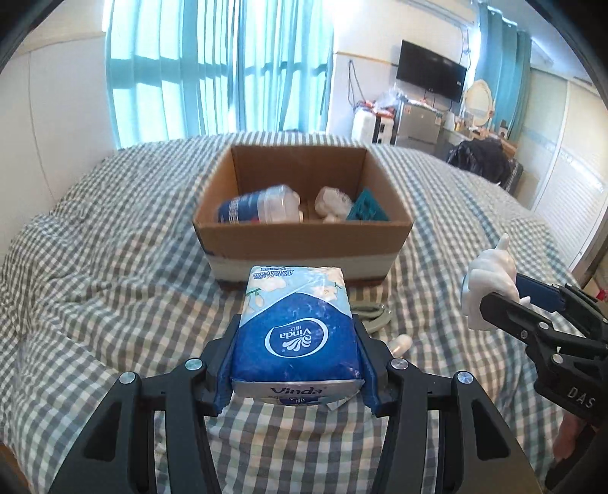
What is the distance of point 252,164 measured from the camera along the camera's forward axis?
33.7cm

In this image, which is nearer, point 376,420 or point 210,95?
point 376,420

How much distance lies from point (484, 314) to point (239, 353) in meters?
0.145

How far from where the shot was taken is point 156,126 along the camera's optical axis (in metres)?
0.860

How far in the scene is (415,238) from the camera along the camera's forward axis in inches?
13.74

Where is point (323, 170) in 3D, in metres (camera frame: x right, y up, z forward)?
(0.046, 0.144, 0.350)

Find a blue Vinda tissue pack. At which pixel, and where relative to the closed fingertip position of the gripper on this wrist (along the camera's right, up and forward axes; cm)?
[296,330], offset (0.1, 0.6, -3.8)

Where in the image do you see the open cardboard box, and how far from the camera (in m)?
[304, 231], 0.210 m

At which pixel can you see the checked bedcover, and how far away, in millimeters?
(113, 266), 267 millimeters

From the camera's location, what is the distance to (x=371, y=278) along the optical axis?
279mm

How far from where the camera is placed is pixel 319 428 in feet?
0.512

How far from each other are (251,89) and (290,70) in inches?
16.11

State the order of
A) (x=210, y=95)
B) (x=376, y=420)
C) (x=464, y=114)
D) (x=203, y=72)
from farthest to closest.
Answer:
1. (x=464, y=114)
2. (x=210, y=95)
3. (x=203, y=72)
4. (x=376, y=420)

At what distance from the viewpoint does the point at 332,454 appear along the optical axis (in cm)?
14.0

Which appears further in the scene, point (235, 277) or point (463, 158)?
point (463, 158)

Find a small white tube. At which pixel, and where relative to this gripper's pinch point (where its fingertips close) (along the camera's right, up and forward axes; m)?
(400,344), offset (0.110, -0.053, 0.085)

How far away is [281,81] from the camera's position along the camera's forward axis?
1727 millimetres

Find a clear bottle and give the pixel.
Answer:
(260, 209)

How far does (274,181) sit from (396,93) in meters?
1.968

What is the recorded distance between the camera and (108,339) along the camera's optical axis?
19.1 cm

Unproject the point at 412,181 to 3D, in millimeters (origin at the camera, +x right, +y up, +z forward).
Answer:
(259, 174, 450)

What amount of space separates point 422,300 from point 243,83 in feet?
7.495
